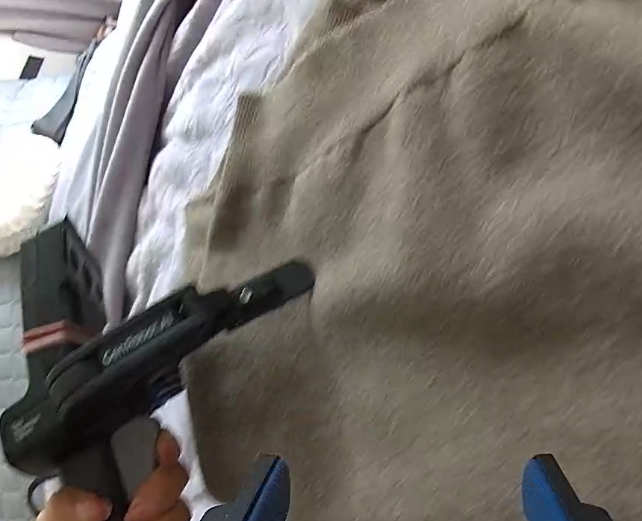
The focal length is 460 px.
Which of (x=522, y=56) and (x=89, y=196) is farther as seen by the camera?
(x=89, y=196)

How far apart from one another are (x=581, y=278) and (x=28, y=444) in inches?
8.35

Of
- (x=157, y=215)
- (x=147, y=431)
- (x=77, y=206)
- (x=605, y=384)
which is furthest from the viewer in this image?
(x=77, y=206)

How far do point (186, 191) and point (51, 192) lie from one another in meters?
0.92

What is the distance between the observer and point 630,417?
10.8cm

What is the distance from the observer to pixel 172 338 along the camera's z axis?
16.6cm

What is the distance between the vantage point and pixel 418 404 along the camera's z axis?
0.17 metres

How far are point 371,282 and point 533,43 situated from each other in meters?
0.11

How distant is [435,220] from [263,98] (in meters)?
0.17

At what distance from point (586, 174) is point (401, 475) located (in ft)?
0.45

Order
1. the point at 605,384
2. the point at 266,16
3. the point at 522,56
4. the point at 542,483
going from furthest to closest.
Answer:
1. the point at 266,16
2. the point at 522,56
3. the point at 605,384
4. the point at 542,483

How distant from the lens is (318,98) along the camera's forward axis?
241 mm

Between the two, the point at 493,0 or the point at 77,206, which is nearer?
the point at 493,0

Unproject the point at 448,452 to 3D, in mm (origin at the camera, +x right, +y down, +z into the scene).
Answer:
(47, 72, 157)

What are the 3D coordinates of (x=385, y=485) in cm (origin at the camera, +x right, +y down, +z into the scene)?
(2.5, 9.5, 17.6)

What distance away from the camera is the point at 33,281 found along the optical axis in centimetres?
18.4

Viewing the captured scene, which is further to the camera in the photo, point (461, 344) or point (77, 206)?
point (77, 206)

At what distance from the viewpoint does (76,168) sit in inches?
25.73

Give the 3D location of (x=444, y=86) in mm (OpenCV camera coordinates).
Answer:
(47, -73, 176)

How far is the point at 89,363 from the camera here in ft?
0.53

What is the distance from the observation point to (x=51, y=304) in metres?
0.18

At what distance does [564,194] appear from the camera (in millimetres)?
129
